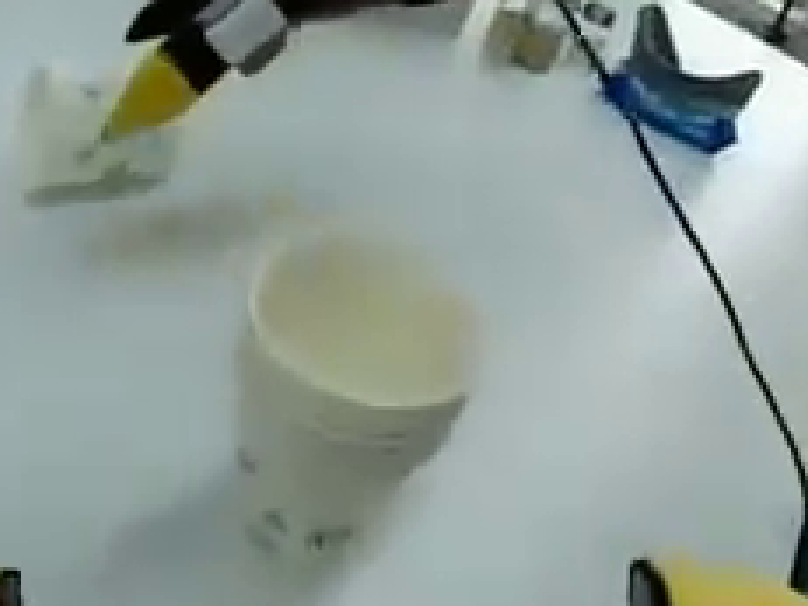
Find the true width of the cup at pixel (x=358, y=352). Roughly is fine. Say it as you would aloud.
Six centimetres
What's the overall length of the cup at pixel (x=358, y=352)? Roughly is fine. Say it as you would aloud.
Eleven centimetres
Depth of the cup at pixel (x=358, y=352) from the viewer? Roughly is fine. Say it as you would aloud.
Twenty-four centimetres
